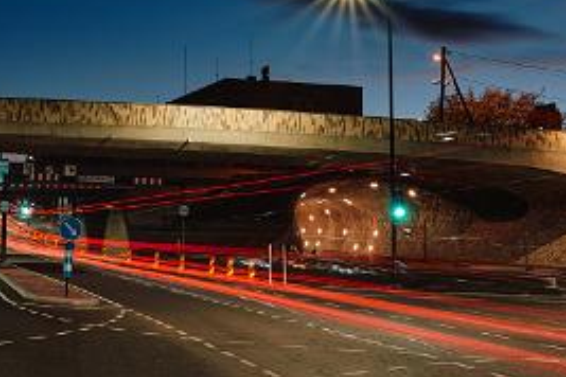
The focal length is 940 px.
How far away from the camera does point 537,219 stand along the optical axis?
67.4m

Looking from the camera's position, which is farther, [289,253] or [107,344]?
[289,253]

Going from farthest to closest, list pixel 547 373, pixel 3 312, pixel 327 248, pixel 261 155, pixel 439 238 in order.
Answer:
pixel 327 248 > pixel 439 238 > pixel 261 155 > pixel 3 312 > pixel 547 373

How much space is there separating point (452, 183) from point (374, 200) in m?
5.74

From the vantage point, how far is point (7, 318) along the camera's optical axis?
22745 mm

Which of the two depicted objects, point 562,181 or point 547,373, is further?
point 562,181

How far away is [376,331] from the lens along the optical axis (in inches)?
842

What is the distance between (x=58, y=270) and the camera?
2088 inches

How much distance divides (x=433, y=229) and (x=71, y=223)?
154ft

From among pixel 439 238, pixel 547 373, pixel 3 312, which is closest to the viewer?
pixel 547 373

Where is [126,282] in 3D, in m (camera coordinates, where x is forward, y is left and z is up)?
(39.80, 6.64, -4.00)

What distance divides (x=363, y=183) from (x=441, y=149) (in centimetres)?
1654

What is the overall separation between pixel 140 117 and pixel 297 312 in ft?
79.4

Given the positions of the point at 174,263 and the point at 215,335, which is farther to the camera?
the point at 174,263

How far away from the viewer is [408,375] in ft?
48.4

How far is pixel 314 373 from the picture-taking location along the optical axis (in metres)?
14.7

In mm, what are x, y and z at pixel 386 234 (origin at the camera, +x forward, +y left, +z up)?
(70927, -7445, -3266)

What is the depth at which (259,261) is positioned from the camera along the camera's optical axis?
180ft

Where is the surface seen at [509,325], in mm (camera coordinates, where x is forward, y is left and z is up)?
(23897, -5379, -3253)

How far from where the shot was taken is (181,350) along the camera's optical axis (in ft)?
56.9

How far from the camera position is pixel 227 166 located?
6910cm

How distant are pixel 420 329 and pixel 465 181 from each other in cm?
4758

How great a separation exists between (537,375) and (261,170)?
60010mm
